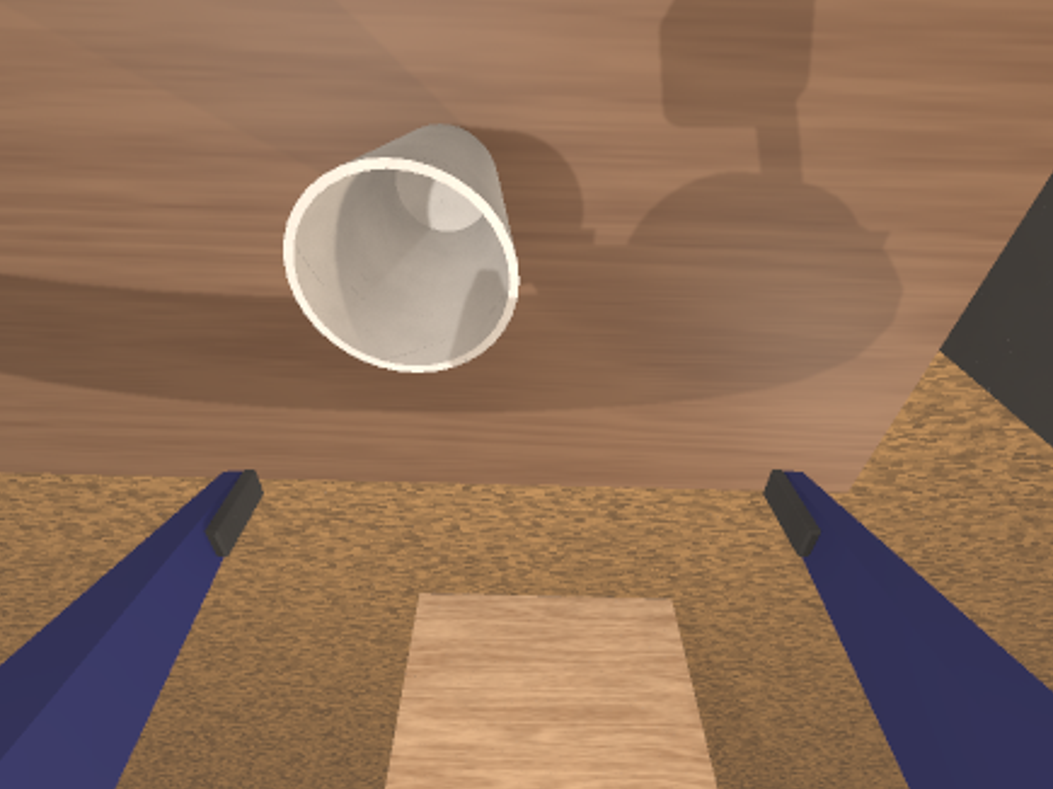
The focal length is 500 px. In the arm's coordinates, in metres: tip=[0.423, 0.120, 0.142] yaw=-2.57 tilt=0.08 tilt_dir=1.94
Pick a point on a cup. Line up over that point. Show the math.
Cup: pixel (407, 252)
Spot straight below the gripper: (520, 189)
Gap right in the picture: about -0.052 m
Gap up in the picture: about -0.019 m
Picture right, in the arm's axes = (cos(yaw), sin(yaw)) = (cos(-2.57), sin(-2.57)) = (-0.841, -0.541)
Picture up, in the arm's axes = (-sin(yaw), cos(yaw)) = (0.541, -0.841)
Move = gap right * picture right + gap up * picture up = -0.052 * (-0.841, -0.541) + (-0.019) * (0.541, -0.841) = (0.033, 0.044) m
Target = tip + move = (0.423, 0.120) + (0.033, 0.044) = (0.456, 0.164) m
Distance to move = sqrt(0.033^2 + 0.044^2) = 0.055 m
Lined up before moving (within 0.02 m)? 0.055 >= 0.02, so no
